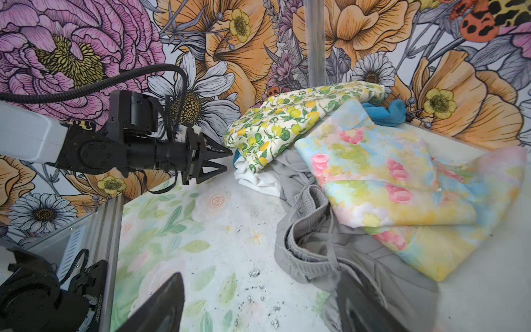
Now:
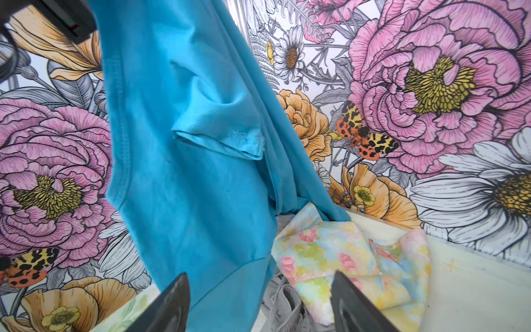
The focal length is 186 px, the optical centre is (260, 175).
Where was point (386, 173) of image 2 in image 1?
[495, 65]
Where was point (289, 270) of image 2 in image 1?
[321, 169]
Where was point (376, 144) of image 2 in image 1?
[502, 7]
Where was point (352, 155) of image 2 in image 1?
[445, 36]
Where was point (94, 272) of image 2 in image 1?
hidden
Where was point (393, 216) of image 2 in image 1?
[473, 134]
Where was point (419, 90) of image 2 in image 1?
out of view
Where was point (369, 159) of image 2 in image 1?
[475, 41]
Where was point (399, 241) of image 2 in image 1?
[476, 160]
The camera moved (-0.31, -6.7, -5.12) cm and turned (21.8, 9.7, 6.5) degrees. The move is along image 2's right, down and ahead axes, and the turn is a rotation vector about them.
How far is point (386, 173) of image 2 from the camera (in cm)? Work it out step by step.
Match in image 1: (495, 65)
Lens distortion: small, but non-square pixels can throw off triangulation
Depth ≈ 46.5 cm
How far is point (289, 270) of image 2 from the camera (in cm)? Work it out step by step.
Match in image 1: (321, 169)
Lens distortion: small, but non-square pixels can throw off triangulation
Depth ≈ 33.3 cm
